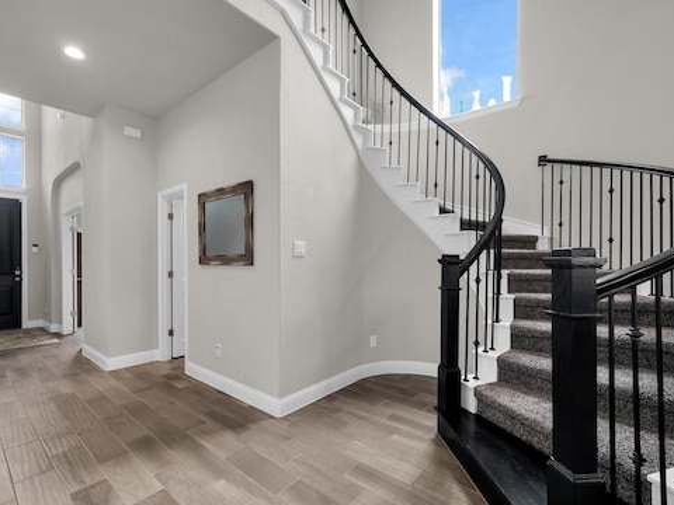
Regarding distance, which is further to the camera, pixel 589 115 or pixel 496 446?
pixel 589 115

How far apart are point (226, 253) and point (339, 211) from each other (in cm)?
113

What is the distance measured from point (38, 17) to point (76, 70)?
0.74 metres

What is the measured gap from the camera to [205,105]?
341 centimetres

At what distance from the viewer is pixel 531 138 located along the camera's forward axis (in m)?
4.18

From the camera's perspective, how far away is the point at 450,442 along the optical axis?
7.55 ft

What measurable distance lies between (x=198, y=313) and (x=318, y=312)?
1301mm

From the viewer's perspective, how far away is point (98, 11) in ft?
7.70

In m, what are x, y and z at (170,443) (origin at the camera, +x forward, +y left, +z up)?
(2.26, 1.11, -1.27)

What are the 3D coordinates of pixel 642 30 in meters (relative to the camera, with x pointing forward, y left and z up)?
(3.59, -2.90, 2.13)

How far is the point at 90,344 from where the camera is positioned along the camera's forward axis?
408cm

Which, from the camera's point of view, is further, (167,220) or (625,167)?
(167,220)

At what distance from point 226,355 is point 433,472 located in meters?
1.94

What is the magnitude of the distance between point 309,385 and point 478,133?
3.61m

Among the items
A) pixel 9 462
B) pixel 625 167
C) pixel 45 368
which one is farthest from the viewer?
pixel 45 368

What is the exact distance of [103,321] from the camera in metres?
3.81

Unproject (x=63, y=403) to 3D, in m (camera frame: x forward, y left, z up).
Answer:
(2.85, 2.34, -1.29)

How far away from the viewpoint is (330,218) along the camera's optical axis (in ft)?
10.7

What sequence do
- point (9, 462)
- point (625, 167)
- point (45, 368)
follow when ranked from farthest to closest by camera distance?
point (45, 368), point (625, 167), point (9, 462)

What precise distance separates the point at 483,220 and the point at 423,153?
4.25 feet

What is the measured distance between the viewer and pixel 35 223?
6128 millimetres

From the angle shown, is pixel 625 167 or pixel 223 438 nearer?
pixel 223 438

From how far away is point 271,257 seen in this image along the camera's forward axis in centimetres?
279
